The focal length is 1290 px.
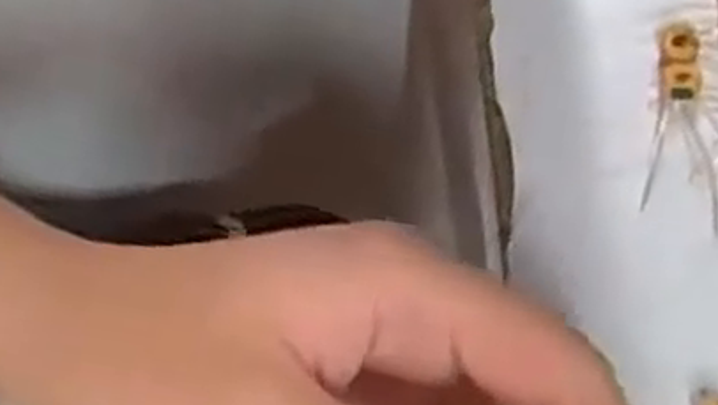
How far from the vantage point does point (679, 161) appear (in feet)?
1.137

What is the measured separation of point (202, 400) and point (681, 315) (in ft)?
0.452

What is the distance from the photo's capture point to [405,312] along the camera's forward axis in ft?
0.861

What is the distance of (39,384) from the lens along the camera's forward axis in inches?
10.55

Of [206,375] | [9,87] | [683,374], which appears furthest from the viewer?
[9,87]

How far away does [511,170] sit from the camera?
1.162 ft

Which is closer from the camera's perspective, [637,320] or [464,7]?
[637,320]

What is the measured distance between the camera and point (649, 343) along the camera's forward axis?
32.8 centimetres

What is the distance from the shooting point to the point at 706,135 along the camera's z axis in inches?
13.74

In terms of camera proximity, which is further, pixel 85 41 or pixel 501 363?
pixel 85 41

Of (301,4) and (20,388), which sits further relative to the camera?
(301,4)

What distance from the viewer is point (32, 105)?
1.498 feet

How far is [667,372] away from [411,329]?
0.093 m

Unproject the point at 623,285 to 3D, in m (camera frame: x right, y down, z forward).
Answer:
(0.069, 0.022, 0.335)

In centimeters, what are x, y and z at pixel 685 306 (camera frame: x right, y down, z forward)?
(8.5, 2.7, 33.2)

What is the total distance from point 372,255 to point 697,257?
11.5 centimetres

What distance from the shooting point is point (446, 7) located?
0.519 metres

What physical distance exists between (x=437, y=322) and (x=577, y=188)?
97 mm

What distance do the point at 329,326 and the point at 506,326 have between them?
36mm

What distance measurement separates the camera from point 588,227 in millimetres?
341

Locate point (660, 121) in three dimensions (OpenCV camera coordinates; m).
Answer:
(0.083, -0.022, 0.352)

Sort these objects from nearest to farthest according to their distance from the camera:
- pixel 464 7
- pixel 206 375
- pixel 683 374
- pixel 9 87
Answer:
pixel 206 375, pixel 683 374, pixel 9 87, pixel 464 7
